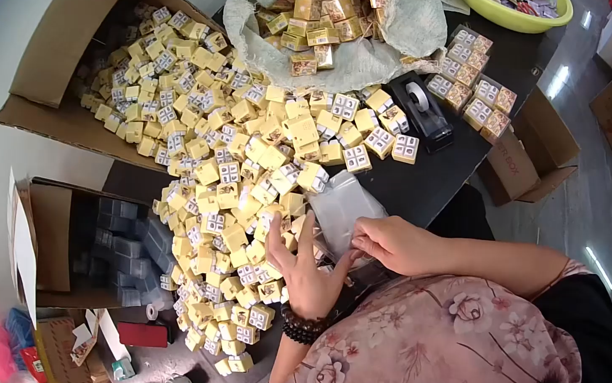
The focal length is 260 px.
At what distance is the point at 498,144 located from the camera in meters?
0.687

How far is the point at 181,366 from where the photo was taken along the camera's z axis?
2.050 ft

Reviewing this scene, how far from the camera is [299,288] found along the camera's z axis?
0.327m

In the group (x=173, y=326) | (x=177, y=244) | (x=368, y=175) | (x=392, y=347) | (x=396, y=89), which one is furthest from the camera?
(x=173, y=326)

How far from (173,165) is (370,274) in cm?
53.1

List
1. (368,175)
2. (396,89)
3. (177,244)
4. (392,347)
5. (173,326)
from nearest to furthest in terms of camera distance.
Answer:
(392,347) → (396,89) → (368,175) → (177,244) → (173,326)

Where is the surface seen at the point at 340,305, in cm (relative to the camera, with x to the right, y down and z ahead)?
(6.6, 22.3, 46.7)

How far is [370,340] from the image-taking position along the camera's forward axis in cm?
23.3

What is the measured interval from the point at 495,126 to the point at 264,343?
0.669m

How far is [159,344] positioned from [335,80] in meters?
0.878

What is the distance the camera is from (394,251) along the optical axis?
28.6 cm

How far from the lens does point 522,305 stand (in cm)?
16.8

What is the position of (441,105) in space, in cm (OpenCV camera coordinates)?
(26.2, -17.6, 43.9)

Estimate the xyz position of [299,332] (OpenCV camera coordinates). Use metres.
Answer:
(-0.012, 0.196, 0.322)

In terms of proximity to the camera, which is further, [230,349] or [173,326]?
[173,326]

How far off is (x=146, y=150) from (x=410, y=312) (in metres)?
0.666

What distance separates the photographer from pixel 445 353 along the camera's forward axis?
0.570 ft

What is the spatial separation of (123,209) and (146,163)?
22.1cm

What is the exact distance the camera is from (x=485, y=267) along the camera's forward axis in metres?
0.248

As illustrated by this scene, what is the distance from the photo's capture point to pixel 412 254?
0.277m

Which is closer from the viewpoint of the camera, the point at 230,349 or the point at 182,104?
the point at 230,349

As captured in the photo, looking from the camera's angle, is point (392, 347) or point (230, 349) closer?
point (392, 347)

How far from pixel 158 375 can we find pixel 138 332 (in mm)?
262
